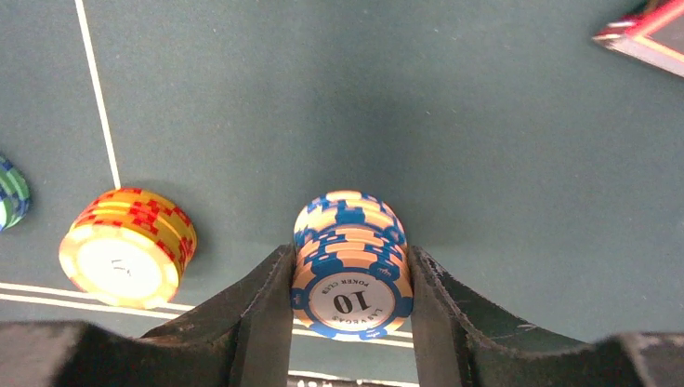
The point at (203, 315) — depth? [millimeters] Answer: Somewhere near 84mm.
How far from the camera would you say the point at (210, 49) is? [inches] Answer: Close to 4.7in.
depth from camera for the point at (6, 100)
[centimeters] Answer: The camera is 13.0cm from the point at (6, 100).
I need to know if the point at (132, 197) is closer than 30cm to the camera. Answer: Yes
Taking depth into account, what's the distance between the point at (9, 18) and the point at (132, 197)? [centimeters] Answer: About 6.0cm apart.
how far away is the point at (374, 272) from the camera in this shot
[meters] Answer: Approximately 0.123m.
